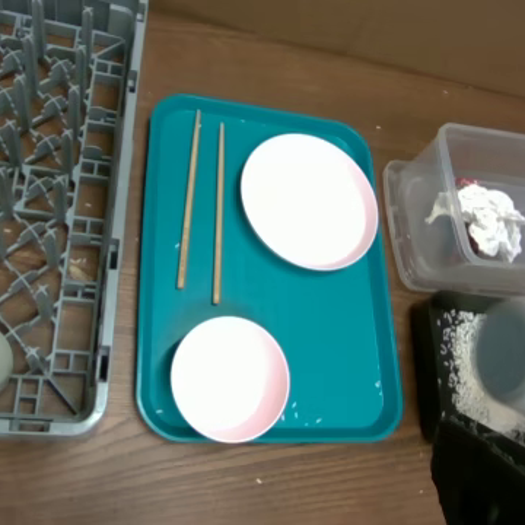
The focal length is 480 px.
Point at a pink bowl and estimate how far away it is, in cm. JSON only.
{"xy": [231, 379], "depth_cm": 48.0}
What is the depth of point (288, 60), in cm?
68.4
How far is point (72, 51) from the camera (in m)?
0.566
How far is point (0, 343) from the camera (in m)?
0.410
